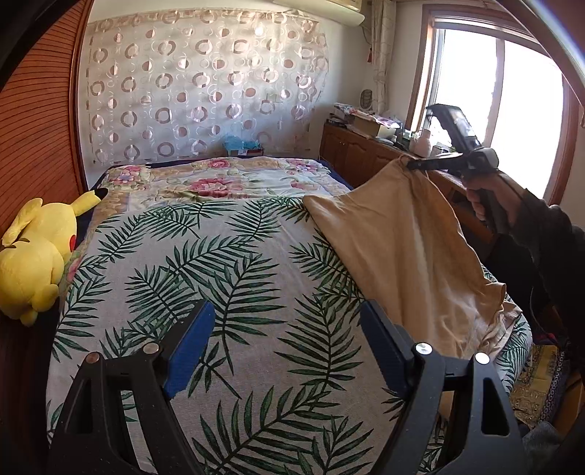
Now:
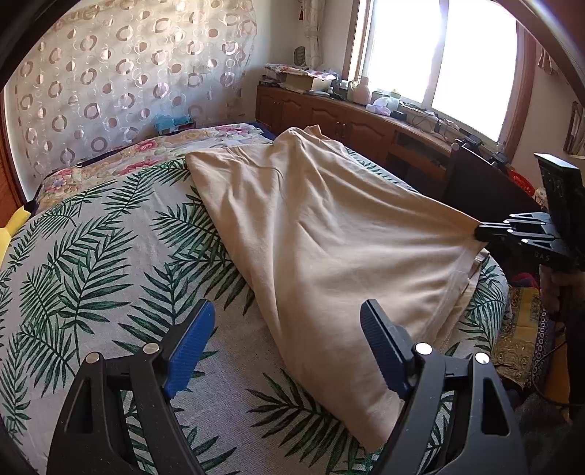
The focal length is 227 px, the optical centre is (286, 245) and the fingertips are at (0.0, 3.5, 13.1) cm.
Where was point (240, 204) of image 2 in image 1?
[366, 251]
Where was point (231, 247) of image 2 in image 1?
[366, 289]
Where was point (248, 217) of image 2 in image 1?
[376, 265]
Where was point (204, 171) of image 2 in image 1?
[326, 216]
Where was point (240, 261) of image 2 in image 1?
[377, 301]
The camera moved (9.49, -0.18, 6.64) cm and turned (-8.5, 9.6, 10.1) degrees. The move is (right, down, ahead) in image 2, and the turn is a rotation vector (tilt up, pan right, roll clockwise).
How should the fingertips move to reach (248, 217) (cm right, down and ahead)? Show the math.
In image 1: (376, 265)
Lens distortion: too large to triangulate
Depth by eye ≈ 19.8 cm
Right of the camera = (x - centre x) * depth / focal length = (248 - 286) * 19.8 / 227 = -3.3 cm
Down from the camera = (y - centre y) * depth / focal length = (217 - 245) * 19.8 / 227 = -2.4 cm
Offset = (right, down, depth) - fingertips = (-3.3, -2.4, 19.8) - (0.0, 3.5, 13.1) = (-3.3, -5.9, 6.7) cm
If I closed now, would that point be between the fingertips? no
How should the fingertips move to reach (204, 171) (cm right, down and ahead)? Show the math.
In image 1: (326, 216)
Lens distortion: too large to triangulate
Depth by eye ≈ 26.1 cm
Right of the camera ≈ -10.4 cm
Down from the camera ≈ -9.3 cm
Offset = (right, down, depth) - fingertips = (-10.4, -9.3, 26.1) - (0.0, 3.5, 13.1) = (-10.4, -12.8, 13.0) cm
If I closed now, would that point be between the fingertips? no
